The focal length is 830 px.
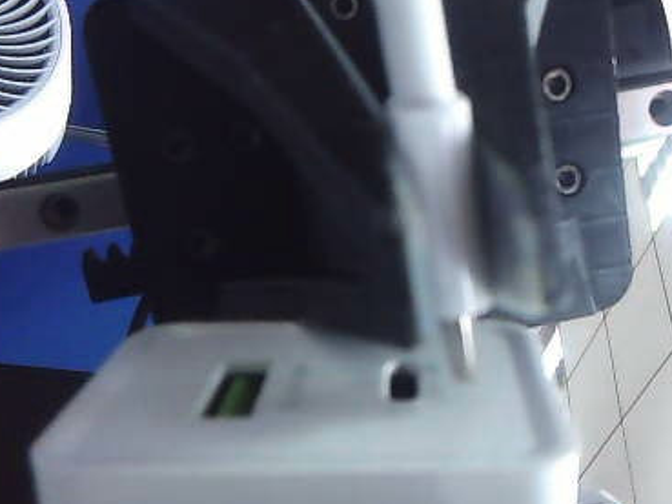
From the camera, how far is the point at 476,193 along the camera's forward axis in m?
0.087

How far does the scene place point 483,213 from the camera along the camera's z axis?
87 millimetres

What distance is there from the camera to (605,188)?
157 mm

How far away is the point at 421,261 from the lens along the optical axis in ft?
0.277

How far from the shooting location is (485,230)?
0.086m

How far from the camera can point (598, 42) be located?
0.154 m

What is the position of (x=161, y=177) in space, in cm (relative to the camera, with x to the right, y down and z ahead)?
(-2.8, -1.2, 13.7)

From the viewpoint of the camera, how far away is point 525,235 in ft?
0.277

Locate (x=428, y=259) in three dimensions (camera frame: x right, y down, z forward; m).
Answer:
(0.009, 0.001, 0.084)

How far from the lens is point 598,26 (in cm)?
15.4

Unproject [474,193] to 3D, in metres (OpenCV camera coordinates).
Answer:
(0.015, -0.006, 0.087)

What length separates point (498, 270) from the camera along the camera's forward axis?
85 mm
